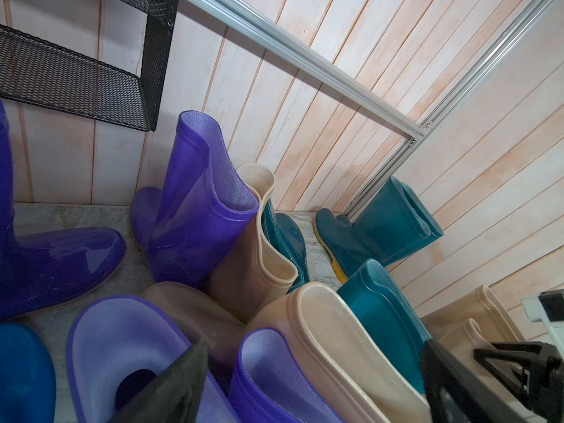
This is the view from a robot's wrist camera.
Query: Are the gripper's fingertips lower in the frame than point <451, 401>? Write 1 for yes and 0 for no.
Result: 0
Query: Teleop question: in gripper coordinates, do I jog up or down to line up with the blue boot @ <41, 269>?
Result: down
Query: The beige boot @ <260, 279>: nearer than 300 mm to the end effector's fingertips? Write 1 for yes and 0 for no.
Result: 1
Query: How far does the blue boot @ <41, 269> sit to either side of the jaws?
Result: left 333 mm
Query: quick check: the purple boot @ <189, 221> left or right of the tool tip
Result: left
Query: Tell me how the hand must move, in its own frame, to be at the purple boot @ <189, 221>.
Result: left 140 mm; down 37 mm; forward 174 mm
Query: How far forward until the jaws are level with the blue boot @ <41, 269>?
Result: 168 mm
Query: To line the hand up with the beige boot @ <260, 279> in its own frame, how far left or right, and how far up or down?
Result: left 53 mm; down 71 mm
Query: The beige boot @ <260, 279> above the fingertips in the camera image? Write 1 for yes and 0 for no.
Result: 1
